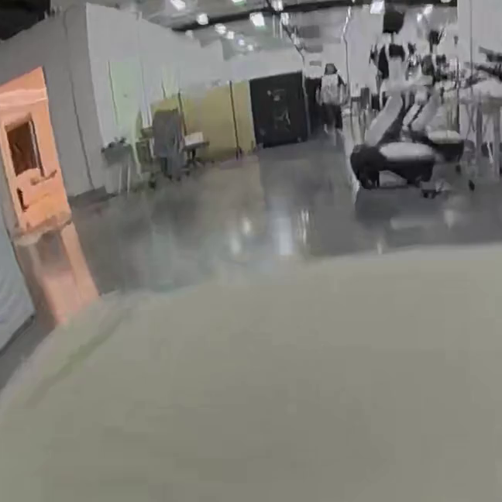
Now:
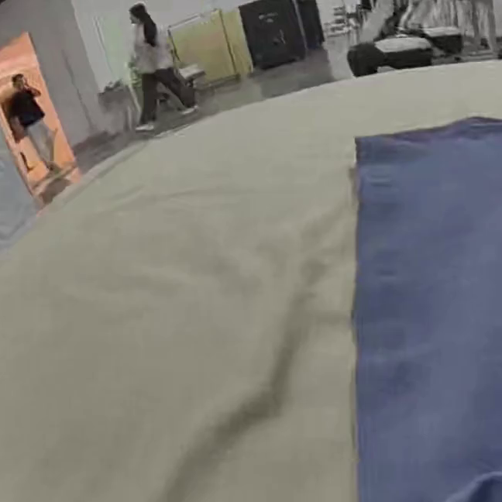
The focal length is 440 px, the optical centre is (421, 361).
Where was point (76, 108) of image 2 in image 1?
[78, 158]
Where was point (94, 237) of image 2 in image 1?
out of view
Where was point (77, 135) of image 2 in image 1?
[75, 186]
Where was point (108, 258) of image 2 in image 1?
out of view
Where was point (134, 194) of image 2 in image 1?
[135, 443]
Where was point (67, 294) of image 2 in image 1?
out of view
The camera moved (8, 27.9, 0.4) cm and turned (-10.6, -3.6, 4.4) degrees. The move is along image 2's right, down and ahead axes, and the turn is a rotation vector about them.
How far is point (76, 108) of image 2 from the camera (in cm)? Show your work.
Match in image 1: (78, 158)
Lens distortion: too large to triangulate
Depth: about 441.6 cm
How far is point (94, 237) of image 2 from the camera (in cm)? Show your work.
Match in image 1: out of view, so can't triangulate
Depth: about 42.0 cm
